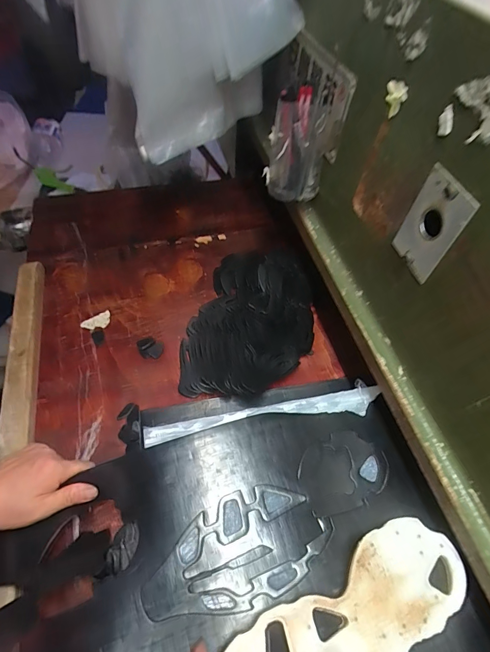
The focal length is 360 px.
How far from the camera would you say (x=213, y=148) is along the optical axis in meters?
0.91

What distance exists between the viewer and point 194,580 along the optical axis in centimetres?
32.5

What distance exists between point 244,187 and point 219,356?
0.43 m

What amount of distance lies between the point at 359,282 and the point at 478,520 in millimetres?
274

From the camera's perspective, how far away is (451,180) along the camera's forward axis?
29.2cm

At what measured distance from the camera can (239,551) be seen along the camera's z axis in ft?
1.12

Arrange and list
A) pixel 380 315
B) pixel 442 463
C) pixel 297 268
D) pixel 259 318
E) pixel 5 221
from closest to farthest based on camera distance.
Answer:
pixel 442 463 → pixel 380 315 → pixel 259 318 → pixel 297 268 → pixel 5 221

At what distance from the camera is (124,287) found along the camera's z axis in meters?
0.58

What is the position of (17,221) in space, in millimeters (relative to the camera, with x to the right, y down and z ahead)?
(-430, -197, 672)

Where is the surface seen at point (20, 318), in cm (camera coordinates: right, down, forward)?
(-32.0, -1.1, 50.7)

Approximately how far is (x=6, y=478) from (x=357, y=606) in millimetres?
345

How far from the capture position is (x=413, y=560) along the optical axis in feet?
1.07

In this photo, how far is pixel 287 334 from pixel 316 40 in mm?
387

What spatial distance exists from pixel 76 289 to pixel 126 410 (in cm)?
23.0

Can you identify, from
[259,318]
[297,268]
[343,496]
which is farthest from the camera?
[297,268]

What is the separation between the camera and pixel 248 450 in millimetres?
396

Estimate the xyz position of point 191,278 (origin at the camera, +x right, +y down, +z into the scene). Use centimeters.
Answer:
(-9.0, -8.1, 60.3)

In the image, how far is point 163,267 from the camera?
61.5 centimetres

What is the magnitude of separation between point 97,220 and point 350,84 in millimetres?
483

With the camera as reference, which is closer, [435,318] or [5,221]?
[435,318]

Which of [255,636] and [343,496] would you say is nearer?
[255,636]

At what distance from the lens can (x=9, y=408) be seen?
17.12 inches

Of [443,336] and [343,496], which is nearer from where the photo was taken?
[443,336]
